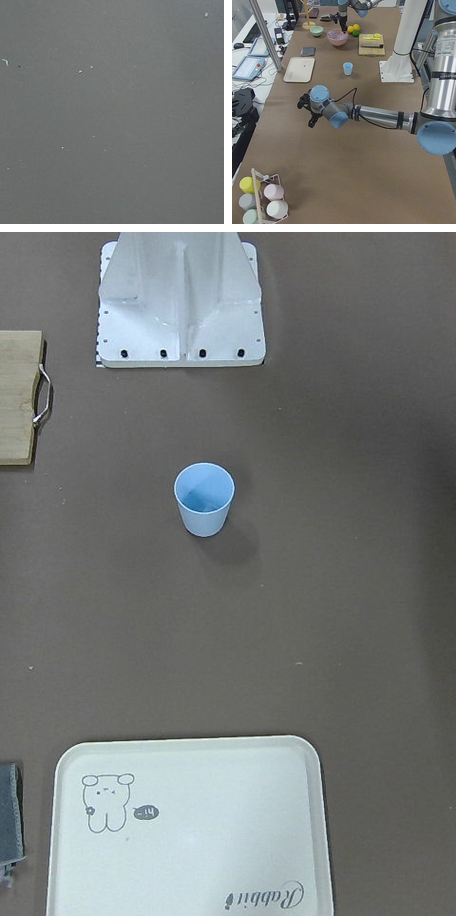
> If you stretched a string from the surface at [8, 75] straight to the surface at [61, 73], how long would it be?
4.2 cm
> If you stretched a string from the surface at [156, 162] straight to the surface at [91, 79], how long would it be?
8.6 cm
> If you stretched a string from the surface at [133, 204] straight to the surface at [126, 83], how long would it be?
9.7 cm
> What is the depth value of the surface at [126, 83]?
33.0 cm
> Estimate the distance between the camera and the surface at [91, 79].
33.1 cm
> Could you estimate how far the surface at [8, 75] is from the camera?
33.1 cm
